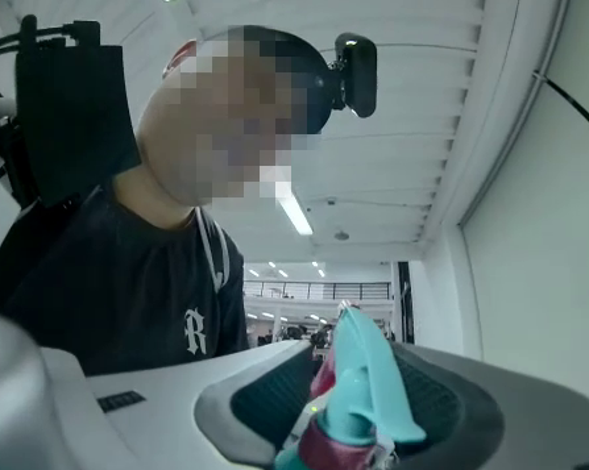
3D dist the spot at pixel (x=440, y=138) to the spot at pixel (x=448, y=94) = 0.43 metres
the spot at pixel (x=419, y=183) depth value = 1.91 metres
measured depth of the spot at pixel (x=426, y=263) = 2.68 metres
